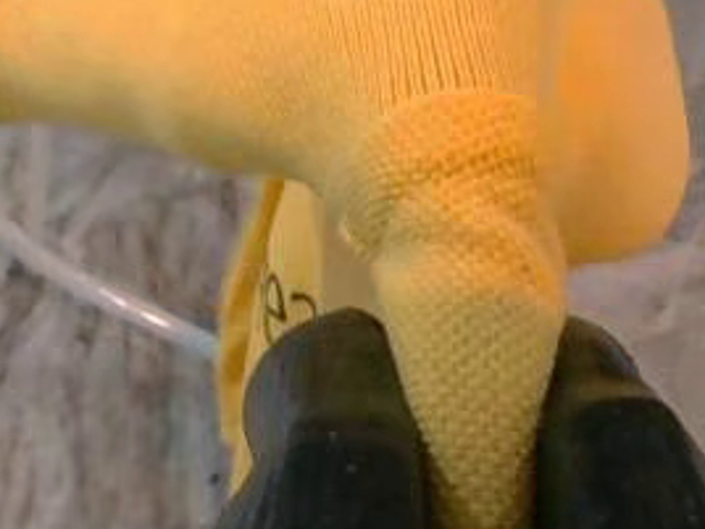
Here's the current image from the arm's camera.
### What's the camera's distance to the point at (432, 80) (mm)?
The camera sees the point at (432, 80) at a depth of 84mm.

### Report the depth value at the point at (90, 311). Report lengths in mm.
The point at (90, 311) appears at a camera distance of 1065mm.

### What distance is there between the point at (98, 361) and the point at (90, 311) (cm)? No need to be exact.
In the real scene, the point at (98, 361) and the point at (90, 311) are separated by 7cm, point to point.

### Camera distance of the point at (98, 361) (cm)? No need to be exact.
The distance from the camera to the point at (98, 361) is 102cm.

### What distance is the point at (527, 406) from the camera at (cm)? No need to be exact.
The camera sees the point at (527, 406) at a depth of 7cm.

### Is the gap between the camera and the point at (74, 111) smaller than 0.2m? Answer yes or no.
Yes.

